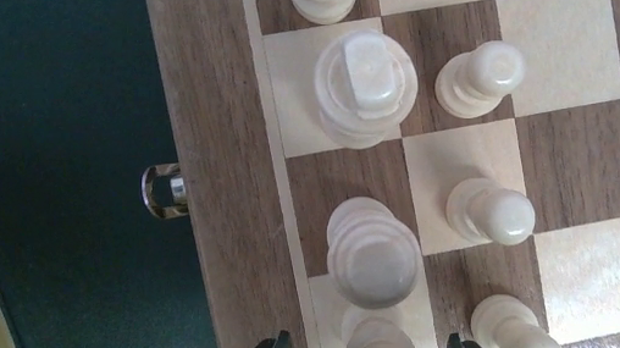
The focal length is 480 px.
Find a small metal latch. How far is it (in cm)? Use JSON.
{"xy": [161, 171], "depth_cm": 12.6}
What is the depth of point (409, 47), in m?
0.120
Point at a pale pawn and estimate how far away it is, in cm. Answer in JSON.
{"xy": [505, 327], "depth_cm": 11.1}
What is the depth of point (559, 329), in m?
0.126
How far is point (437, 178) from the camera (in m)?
0.122
